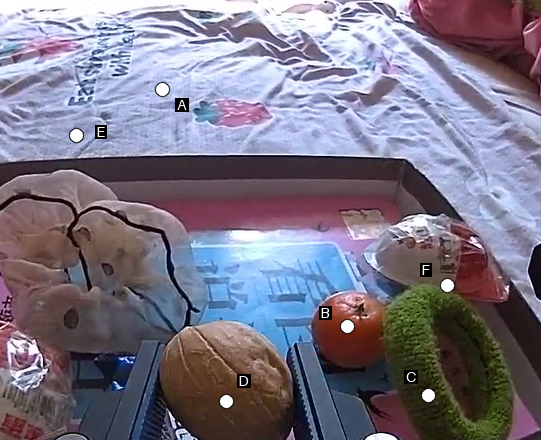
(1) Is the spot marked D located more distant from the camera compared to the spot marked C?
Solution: No
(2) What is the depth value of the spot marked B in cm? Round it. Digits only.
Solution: 21
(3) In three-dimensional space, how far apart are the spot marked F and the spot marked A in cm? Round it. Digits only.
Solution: 34
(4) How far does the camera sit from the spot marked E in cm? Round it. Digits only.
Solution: 37
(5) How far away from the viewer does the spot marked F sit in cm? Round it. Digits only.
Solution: 22
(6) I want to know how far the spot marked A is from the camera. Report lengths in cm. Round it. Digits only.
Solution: 45
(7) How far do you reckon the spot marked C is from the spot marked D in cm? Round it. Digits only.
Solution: 11
